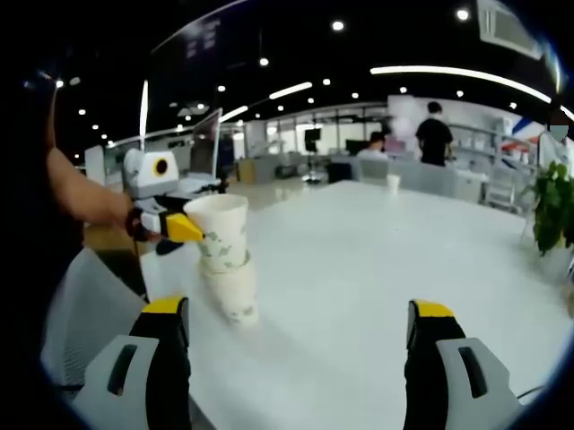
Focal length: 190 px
How far does the point at (x=401, y=152) lie from the point of view of this shot? Answer: 259 cm
Distance between the point at (x=236, y=268) and the point at (x=236, y=322) please Answer: 10 cm
How far is the point at (x=236, y=322) from me, looking through this camera? Answer: 24 cm
Is the point at (x=421, y=286) more remote from the camera than the point at (x=158, y=171)? (yes/no) Answer: yes
Tell me which of the point at (x=280, y=134) and the point at (x=236, y=268) is more distant from the lens. Answer: the point at (x=280, y=134)
How far is the point at (x=221, y=90) from me, looking through this camera? Answer: 372 cm
